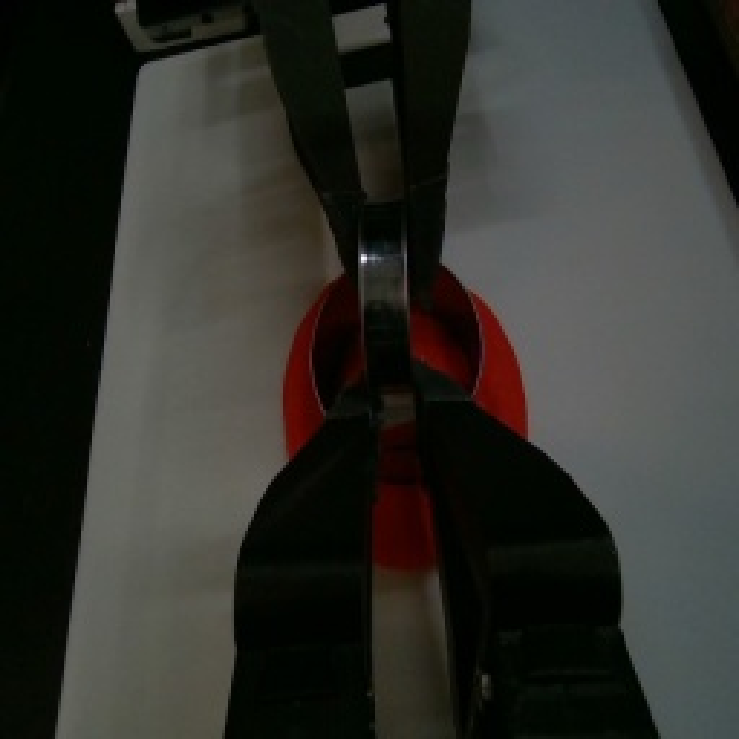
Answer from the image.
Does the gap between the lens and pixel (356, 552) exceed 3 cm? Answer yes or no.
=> yes
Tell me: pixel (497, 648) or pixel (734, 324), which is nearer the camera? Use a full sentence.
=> Between pixel (734, 324) and pixel (497, 648), the nearer to the camera turns out to be pixel (497, 648).
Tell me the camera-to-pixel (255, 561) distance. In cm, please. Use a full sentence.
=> In camera coordinates, pixel (255, 561) has a depth of 7.2 cm.
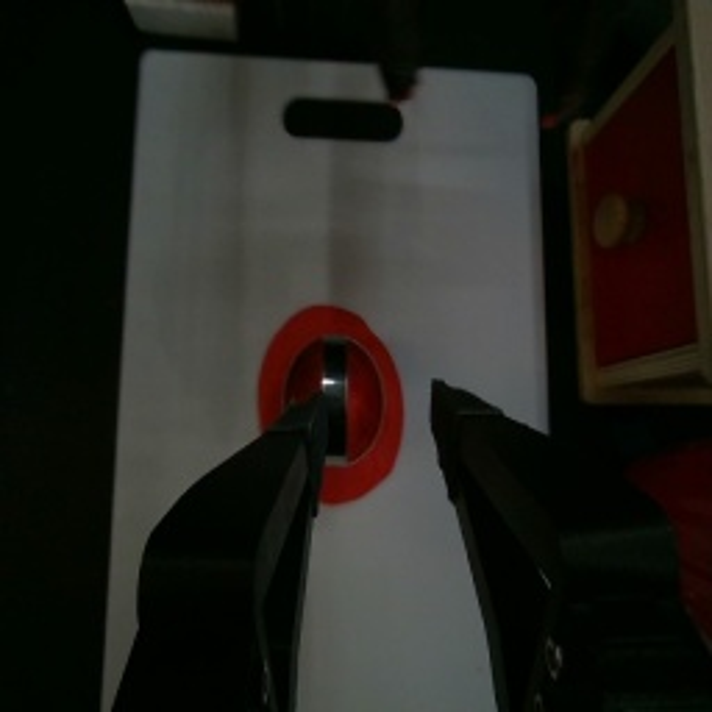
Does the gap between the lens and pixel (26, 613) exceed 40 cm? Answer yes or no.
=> no
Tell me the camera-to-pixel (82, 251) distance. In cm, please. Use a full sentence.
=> In camera coordinates, pixel (82, 251) has a depth of 27.5 cm.
